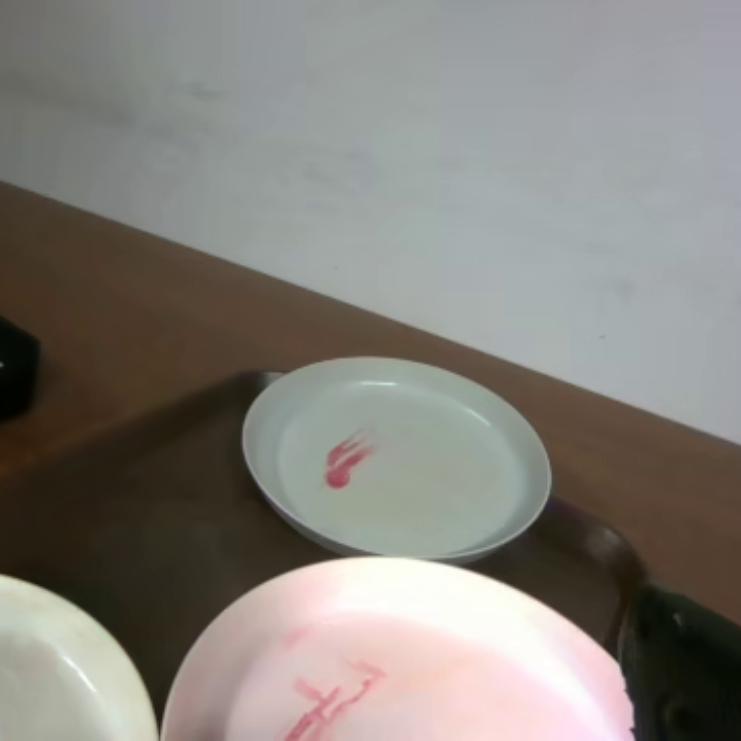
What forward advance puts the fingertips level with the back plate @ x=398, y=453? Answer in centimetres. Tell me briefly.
30.3 cm in the pointing direction.
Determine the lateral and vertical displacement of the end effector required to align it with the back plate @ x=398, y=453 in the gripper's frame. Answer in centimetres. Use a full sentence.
The gripper should go 6.2 cm to the right and 16.1 cm down.
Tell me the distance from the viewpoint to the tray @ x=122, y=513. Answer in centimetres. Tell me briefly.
I'd estimate 36.5 cm.
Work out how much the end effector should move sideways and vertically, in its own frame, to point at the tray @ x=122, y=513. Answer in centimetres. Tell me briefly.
Move 9.9 cm to the left and 15.3 cm down.
